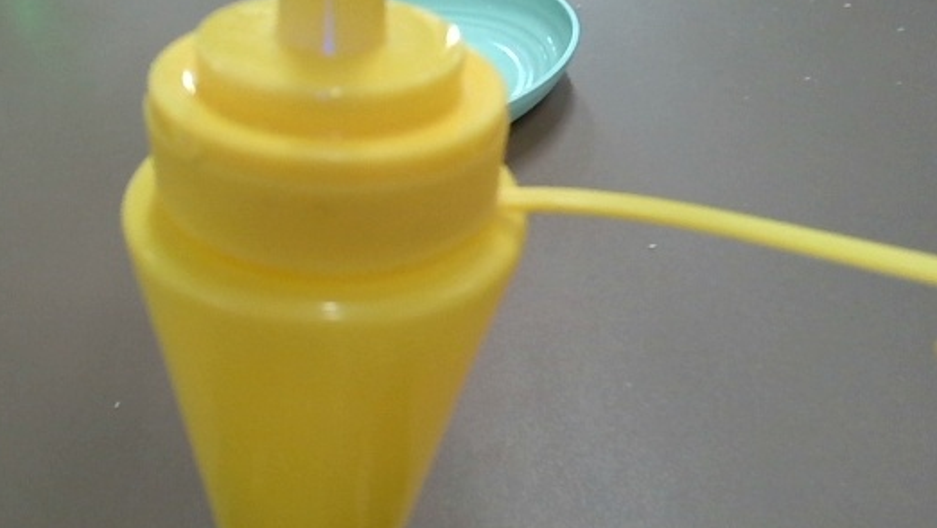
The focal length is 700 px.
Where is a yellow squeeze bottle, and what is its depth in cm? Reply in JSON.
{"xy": [325, 250], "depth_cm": 6.9}
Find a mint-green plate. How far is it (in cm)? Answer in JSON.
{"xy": [517, 22], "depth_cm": 39.8}
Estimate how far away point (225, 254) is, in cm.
7.2
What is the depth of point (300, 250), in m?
0.069
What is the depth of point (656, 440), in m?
0.205
